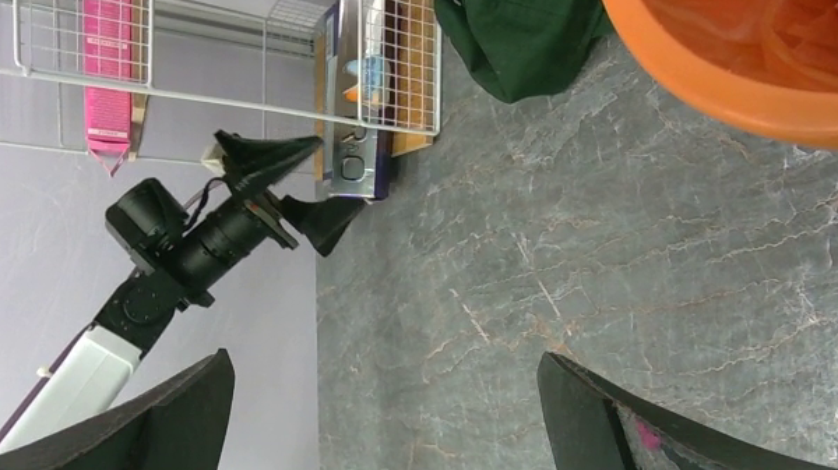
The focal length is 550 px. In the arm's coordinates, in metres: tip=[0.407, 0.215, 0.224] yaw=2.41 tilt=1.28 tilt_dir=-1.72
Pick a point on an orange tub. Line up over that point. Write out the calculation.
Orange tub: pixel (738, 31)
Where the gripper would land: (790, 344)
Gap right in the picture ≈ 0.064 m (measured parallel to the ground, though from here the point appears left of the landing spot)
Gap up in the picture ≈ 0.079 m
Picture right, in the arm's axes = (cos(yaw), sin(yaw)) = (cos(2.41), sin(2.41)) = (-0.744, 0.668)
Picture up, in the arm's axes = (-sin(yaw), cos(yaw)) = (-0.668, -0.744)
Move = gap right · picture right + gap up · picture up = 0.064 · (-0.744, 0.668) + 0.079 · (-0.668, -0.744) = (-0.100, -0.016) m
Goal = tip + move = (0.407, 0.215) + (-0.100, -0.016) = (0.307, 0.199) m
Length of the move = √((-0.100)² + (-0.016)²) = 0.101 m
Lined up already (within 0.02 m)? 0.101 ≥ 0.02, so no
